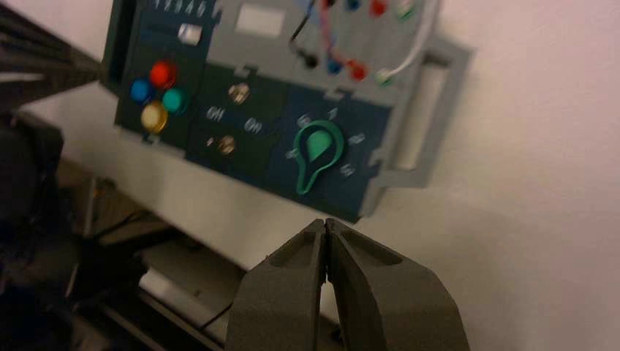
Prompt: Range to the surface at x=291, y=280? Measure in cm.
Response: Maybe 8.1 centimeters.

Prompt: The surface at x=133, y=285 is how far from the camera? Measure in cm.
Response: The camera is 47.9 centimeters from the surface at x=133, y=285.

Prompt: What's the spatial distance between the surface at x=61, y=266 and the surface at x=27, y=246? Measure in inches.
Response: Somewhere around 2.5 inches.

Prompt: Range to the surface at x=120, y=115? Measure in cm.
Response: It's 36.4 centimeters away.

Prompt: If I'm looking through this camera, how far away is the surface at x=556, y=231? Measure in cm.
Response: Estimated at 29.9 centimeters.

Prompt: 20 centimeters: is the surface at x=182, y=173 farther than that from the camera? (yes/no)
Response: Yes.

